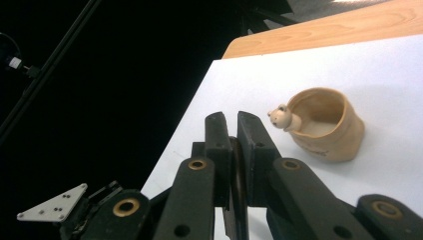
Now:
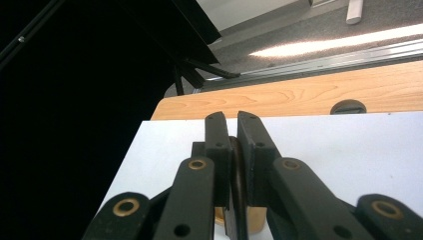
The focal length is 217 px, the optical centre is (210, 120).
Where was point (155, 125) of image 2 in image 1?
[226, 64]
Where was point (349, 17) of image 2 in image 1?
out of view
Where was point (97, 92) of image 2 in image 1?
[167, 41]
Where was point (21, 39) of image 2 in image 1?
out of view
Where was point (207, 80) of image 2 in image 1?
hidden
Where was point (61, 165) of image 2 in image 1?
[136, 106]
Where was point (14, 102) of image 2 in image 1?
[101, 46]
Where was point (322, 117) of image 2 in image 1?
out of view
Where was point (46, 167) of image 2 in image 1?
[125, 106]
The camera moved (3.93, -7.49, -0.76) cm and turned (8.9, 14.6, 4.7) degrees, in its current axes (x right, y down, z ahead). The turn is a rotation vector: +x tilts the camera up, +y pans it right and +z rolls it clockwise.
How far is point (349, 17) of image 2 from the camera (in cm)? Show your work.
Match in image 1: out of view, so can't triangulate
Depth by eye ~ 120.3 cm
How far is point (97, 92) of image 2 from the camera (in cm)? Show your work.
Match in image 1: (167, 41)
Lens distortion: small
Without the rotation = (167, 41) rotated by (-8.9, -14.6, -4.7) degrees = (103, 78)
Shift in y = 78 - 92 = -14 px
Pixels from centre = 78 - 120 = -42 px
Depth = (focal length * move down - pixels from centre * move ahead) / shift = (217 * (-7.49) - (-42) * (-0.76)) / (-14) = (-1625.33 - 31.92) / (-14) = -1657.25 / (-14) = 118.4 cm
